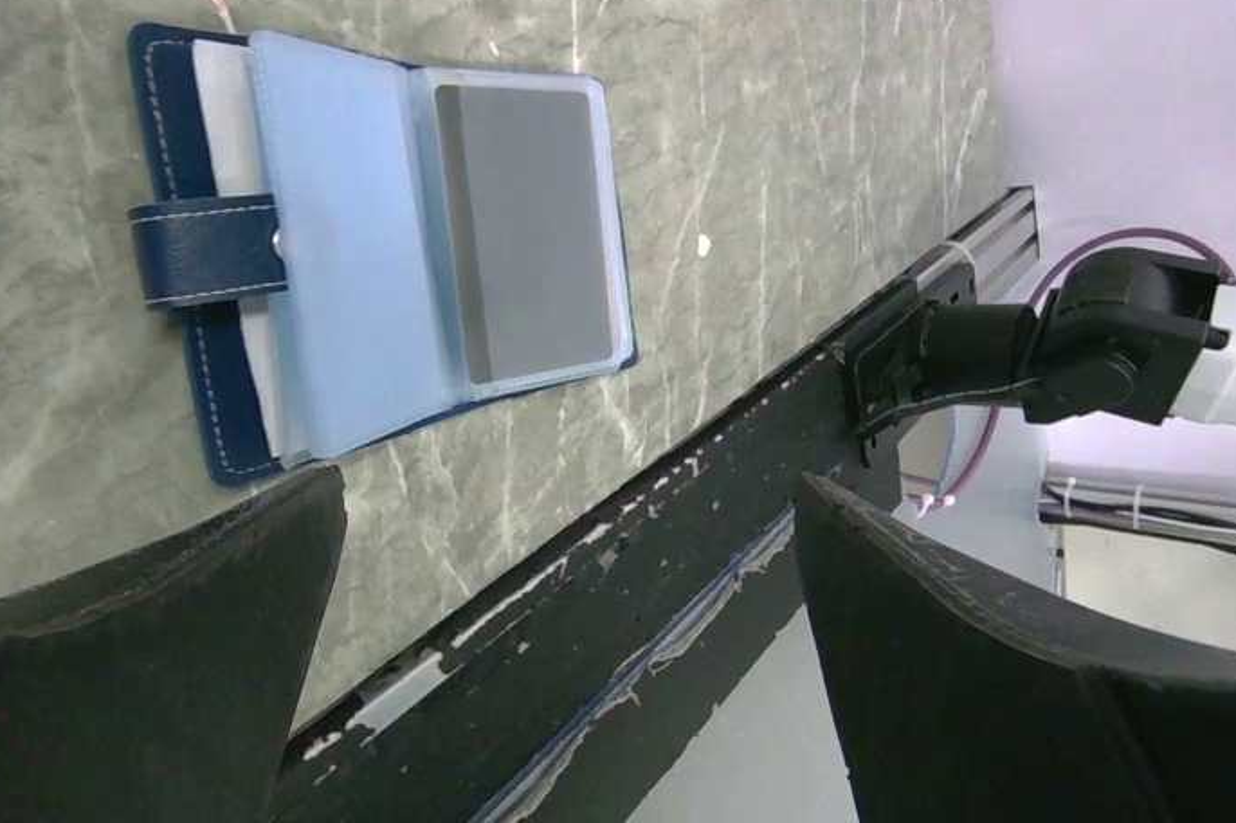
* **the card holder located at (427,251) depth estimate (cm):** 21.6
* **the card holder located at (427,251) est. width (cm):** 9.4
